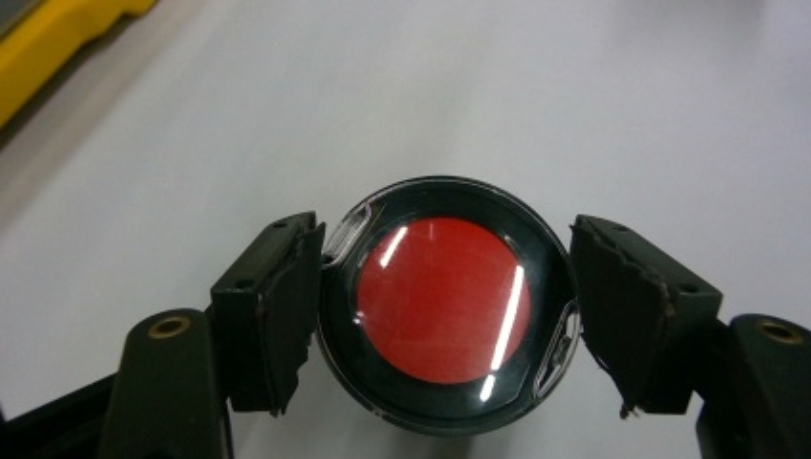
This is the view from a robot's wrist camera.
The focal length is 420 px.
Input: Is the red disc at (442,291) more than 2 centimetres wide, edge to edge? Answer yes or no.
Output: yes
